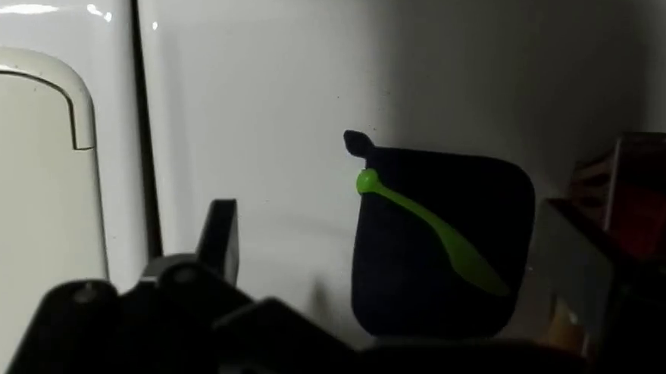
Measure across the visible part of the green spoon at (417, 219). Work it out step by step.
Actual span ≈ 15.8 cm
Edges: (360, 172), (507, 294)
Span in pixels = √((507 - 360)² + (294 - 172)²) = 191 px
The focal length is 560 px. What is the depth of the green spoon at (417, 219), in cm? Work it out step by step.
Distance from the camera = focal length · actual span / span in pixels = 560 · 15.8 / 191 = 46.3 cm
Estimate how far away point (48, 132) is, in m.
0.378
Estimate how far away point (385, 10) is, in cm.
40.9
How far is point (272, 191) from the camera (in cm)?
42.0
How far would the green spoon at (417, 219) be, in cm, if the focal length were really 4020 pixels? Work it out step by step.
Distance from the camera = focal length · actual span / span in pixels = 4020 · 15.8 / 191 = 332.5 cm
